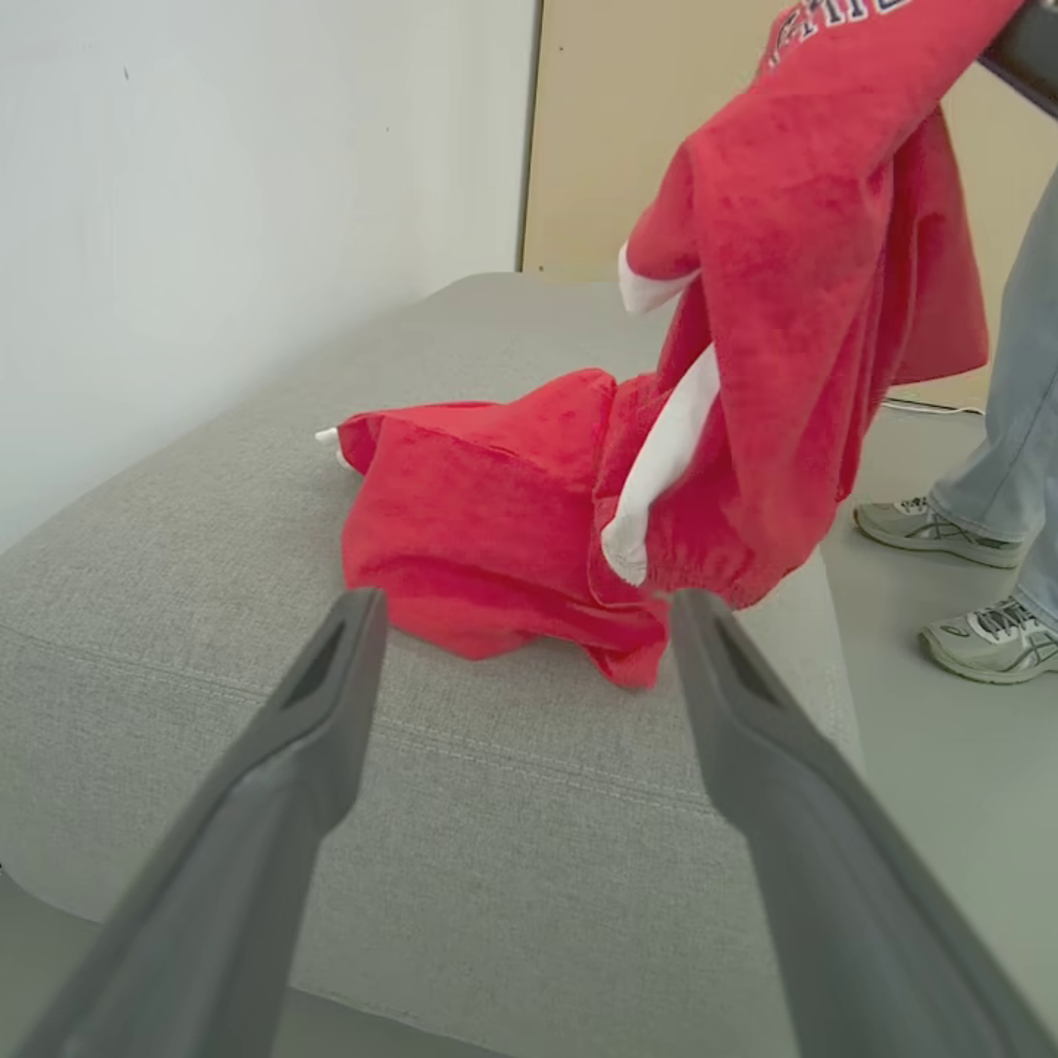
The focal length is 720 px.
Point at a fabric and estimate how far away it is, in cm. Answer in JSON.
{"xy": [560, 504], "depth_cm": 35.3}
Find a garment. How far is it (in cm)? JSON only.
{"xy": [997, 497], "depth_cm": 105.6}
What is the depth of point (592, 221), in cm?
160.3
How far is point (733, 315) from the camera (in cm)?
19.1
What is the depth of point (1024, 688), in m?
0.906
